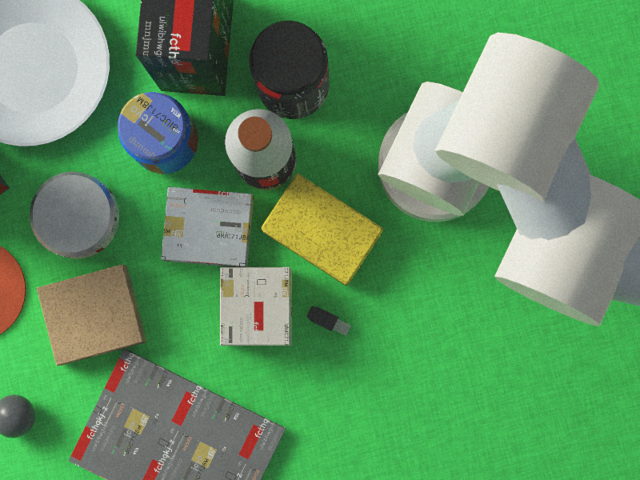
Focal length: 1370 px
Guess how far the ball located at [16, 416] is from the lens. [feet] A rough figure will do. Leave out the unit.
4
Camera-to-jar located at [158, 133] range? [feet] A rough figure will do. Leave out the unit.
4
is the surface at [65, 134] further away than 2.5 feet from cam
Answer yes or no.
yes
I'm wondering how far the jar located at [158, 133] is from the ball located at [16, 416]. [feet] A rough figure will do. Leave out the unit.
1
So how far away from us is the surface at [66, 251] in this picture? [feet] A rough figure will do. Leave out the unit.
4
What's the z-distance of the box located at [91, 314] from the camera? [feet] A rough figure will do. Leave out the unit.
4
